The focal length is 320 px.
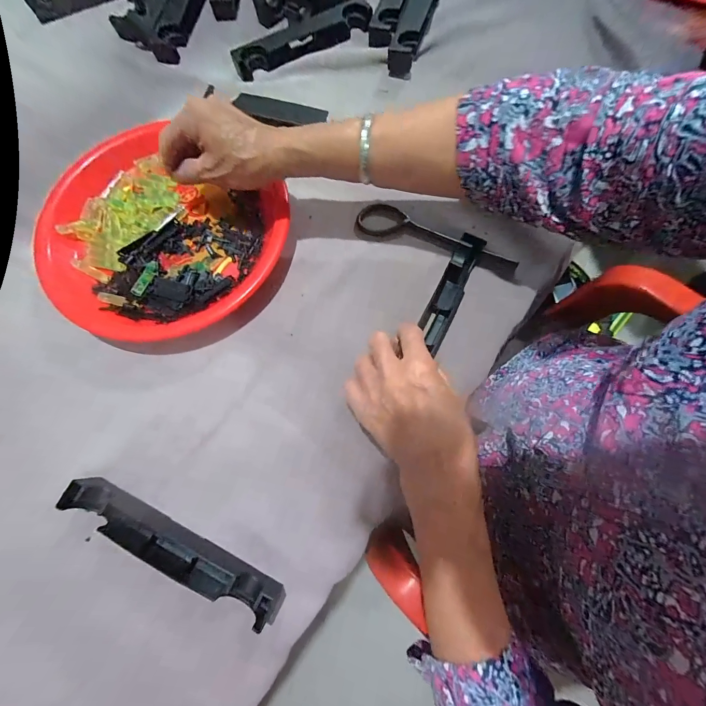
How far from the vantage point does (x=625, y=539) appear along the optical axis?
0.19 m

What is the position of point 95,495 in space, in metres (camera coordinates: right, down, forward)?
(-0.221, 0.122, 0.278)

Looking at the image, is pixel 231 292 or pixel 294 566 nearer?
pixel 294 566

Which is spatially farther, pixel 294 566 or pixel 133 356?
pixel 133 356

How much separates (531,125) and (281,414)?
30.2 centimetres

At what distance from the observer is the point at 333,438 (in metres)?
0.29

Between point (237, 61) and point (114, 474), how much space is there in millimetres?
498

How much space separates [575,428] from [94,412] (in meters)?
0.45

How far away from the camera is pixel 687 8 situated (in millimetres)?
452

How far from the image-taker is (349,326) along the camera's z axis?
1.088 feet

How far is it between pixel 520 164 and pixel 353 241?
17.2 centimetres

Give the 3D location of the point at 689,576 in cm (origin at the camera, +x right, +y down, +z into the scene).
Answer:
(16.5, 10.9, 15.9)

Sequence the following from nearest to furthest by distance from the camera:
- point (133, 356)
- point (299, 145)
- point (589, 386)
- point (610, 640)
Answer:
point (610, 640)
point (299, 145)
point (589, 386)
point (133, 356)

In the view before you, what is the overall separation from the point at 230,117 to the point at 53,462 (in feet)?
1.20

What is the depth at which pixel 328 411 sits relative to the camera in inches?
11.77

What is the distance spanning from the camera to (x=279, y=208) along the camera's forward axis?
1.133ft

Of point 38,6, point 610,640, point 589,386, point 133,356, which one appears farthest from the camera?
point 38,6

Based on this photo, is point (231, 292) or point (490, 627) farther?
point (231, 292)

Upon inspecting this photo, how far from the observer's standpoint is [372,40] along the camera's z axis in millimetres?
430

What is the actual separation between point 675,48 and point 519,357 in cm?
47.9

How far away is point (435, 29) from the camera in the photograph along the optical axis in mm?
438

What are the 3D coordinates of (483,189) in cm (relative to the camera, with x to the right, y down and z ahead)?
(10.8, -13.4, 26.6)

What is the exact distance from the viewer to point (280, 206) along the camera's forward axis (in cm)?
34.6
